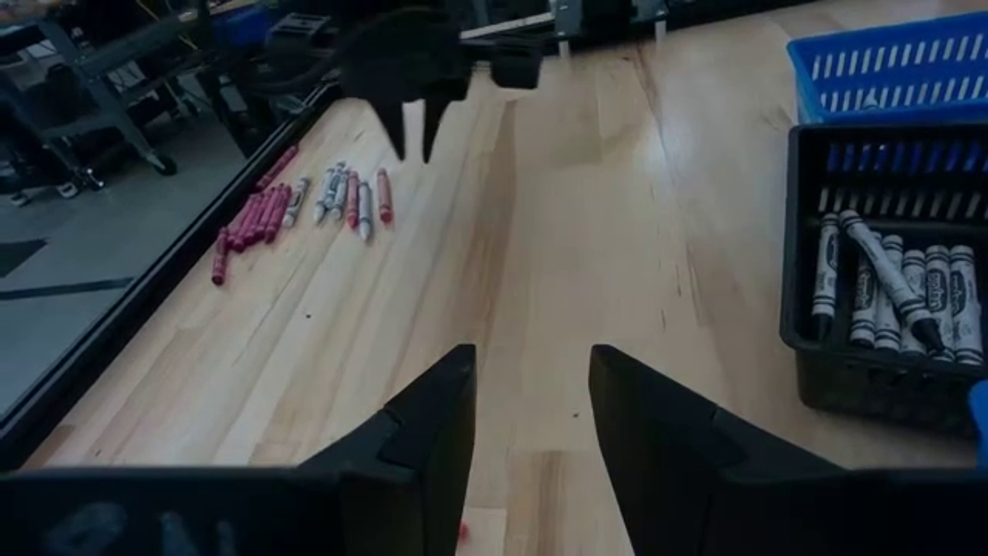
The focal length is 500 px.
What vertical jog, in the end effector's frame, puts the fingertips in line with the black basket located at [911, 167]?
A) up: 0.025 meters B) down: 0.025 meters
A
How far must the arm move sideways so the gripper is aligned with the black basket?
A) left: 0.197 meters B) right: 0.197 meters
B
How far in front of the tool tip does the silvery-white crayon located at [906, 301] sit along the gripper's axis, ignoring sideways offset?
A) 0.098 meters B) 0.038 meters C) 0.024 meters D) 0.061 meters
A
Should the end effector go left or right so it's aligned with the red crayon located at [355, 176]?
A) left B) right
A
which way to nudge the arm for the reddish crayon located at [386, 209], left or right
A) right B) left
B
The red crayon located at [355, 176]: still ahead of the fingertips after they advance 0.9 meters in the direction they face?
A) Yes B) No
B
Is the silvery-white crayon located at [906, 301] sitting left or right of the fingertips?
A) left B) right
B
